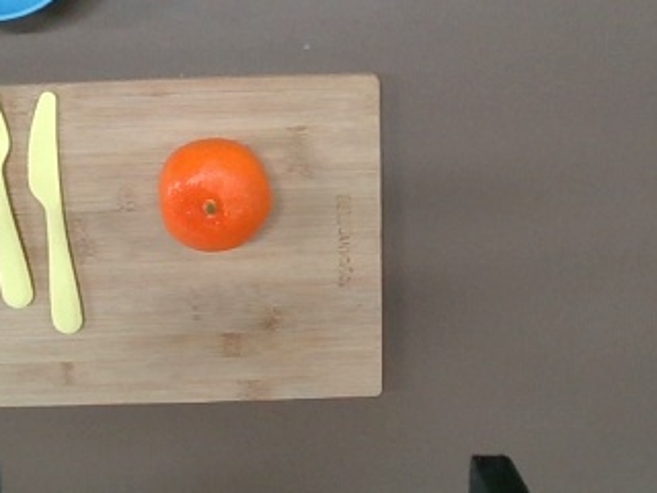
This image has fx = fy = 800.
> With the camera turning rightward, would whatever is at the centre of the current view leave the shot later or earlier than the pale yellow plastic knife at [46, 175]?
later
> Trimming one side off the image so that the pale yellow plastic knife at [46, 175] stays in, which side goes, the left or right?
right
